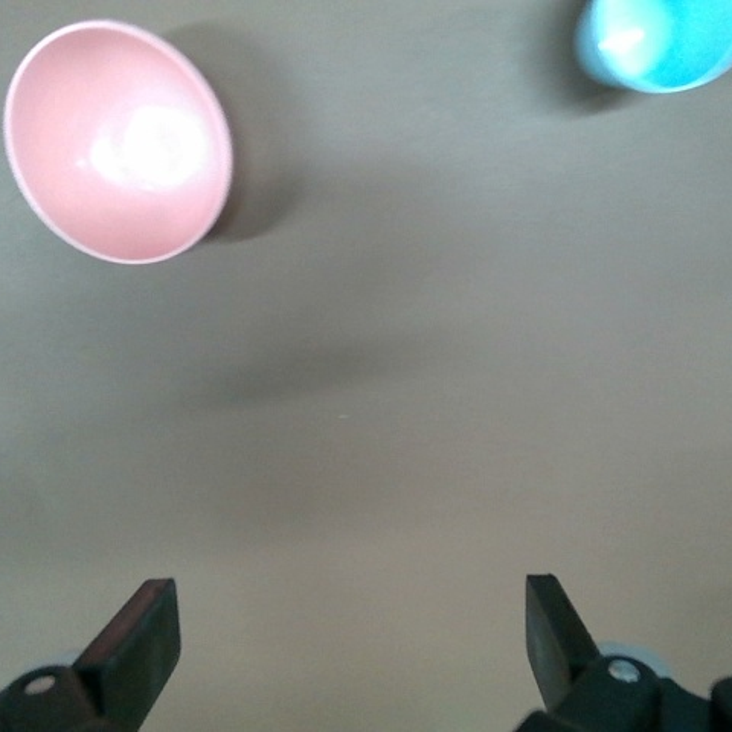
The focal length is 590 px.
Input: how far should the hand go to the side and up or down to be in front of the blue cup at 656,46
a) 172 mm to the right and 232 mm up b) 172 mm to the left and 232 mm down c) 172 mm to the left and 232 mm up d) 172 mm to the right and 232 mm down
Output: a) 172 mm to the right and 232 mm up
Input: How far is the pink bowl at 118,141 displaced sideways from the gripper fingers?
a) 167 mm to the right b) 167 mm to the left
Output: b) 167 mm to the left
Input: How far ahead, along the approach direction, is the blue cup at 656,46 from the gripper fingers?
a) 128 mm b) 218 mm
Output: b) 218 mm
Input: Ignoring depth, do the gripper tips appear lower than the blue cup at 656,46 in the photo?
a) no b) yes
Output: b) yes
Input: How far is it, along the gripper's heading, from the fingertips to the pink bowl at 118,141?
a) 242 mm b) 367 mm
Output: a) 242 mm
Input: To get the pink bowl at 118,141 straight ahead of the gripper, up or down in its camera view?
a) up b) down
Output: a) up
